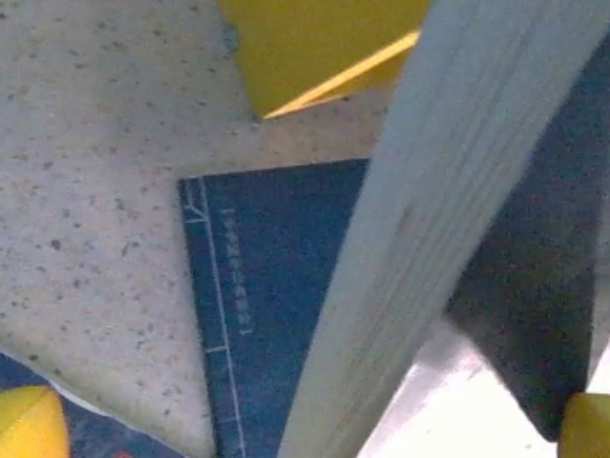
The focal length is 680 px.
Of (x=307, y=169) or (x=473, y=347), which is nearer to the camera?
(x=473, y=347)

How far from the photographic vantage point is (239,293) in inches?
10.38

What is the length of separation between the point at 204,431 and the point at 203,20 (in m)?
0.16

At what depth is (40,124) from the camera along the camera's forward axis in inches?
9.64

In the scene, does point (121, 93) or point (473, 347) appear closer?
point (473, 347)

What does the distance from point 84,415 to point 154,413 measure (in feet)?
0.11

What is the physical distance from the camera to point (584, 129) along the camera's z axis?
0.214 feet

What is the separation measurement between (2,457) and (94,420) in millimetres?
160

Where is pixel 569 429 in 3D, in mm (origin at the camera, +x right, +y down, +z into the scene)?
(35, 27, 92)

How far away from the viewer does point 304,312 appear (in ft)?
0.90

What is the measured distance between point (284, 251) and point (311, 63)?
7.9cm

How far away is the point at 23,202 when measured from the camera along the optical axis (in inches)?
9.47

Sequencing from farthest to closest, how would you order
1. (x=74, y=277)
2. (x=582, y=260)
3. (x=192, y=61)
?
(x=192, y=61) → (x=74, y=277) → (x=582, y=260)

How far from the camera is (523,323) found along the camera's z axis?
86 millimetres

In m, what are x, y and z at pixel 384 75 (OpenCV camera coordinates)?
(0.036, -0.069, 0.301)

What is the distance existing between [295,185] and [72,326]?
10.0 centimetres

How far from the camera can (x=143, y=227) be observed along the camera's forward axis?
0.26m

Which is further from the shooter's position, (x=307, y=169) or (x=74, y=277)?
(x=307, y=169)

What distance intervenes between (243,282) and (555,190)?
0.20m

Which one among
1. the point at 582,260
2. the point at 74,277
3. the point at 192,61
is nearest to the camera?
the point at 582,260

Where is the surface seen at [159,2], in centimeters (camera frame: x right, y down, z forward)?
(-5.9, -9.1, 26.7)

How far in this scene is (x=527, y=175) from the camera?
0.07 m

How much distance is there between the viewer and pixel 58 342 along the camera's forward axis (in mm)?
243
